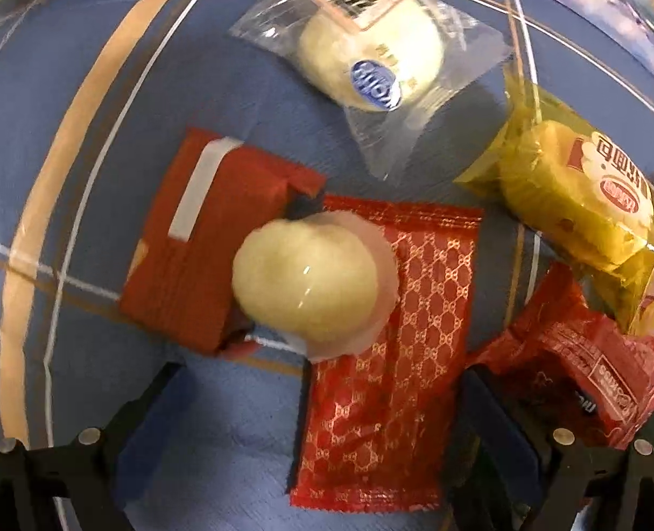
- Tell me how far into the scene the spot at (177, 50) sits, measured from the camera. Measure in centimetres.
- Roughly 12.4cm from the viewpoint.
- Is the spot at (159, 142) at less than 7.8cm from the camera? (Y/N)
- N
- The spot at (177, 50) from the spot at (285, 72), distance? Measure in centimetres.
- I'd say 6.0cm.
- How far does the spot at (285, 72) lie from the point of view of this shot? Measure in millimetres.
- 123mm.
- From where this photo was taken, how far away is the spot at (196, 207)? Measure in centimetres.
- Roughly 10.0cm.
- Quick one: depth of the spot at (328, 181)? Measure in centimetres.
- Looks like 11.7cm.
